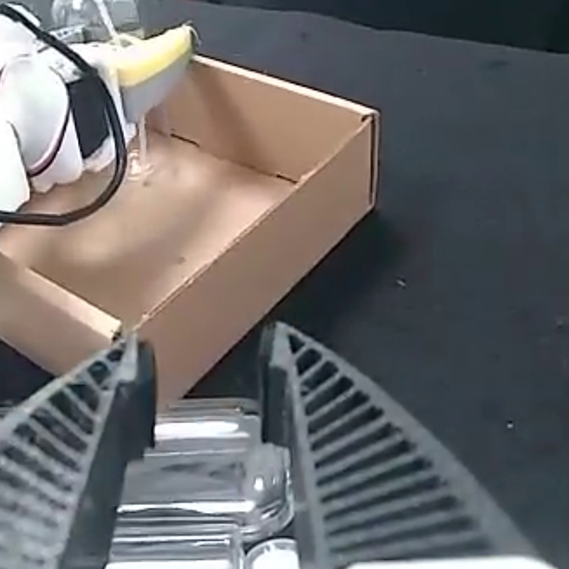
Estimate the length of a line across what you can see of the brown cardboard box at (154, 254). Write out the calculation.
Physical size: about 16.7 cm
Edge pixels: (26, 355), (346, 103)
Size in the image = sqrt((346 - 26)^2 + (355 - 103)^2) = 407 px
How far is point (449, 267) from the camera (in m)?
0.309
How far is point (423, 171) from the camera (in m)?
0.356
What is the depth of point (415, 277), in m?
0.307
